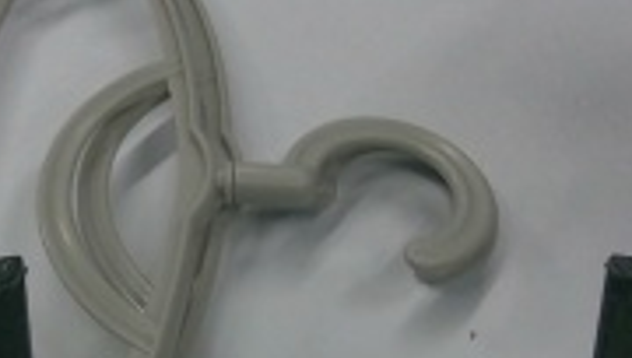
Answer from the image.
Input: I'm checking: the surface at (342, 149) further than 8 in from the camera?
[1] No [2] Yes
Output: 2
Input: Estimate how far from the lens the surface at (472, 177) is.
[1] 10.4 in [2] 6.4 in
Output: 1
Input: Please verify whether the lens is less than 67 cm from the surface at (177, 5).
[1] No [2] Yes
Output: 2
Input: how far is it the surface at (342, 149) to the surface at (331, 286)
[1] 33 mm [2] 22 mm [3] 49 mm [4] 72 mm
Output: 3
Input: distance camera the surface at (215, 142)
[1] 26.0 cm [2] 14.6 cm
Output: 1
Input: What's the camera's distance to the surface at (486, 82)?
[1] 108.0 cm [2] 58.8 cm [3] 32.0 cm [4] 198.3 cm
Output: 3
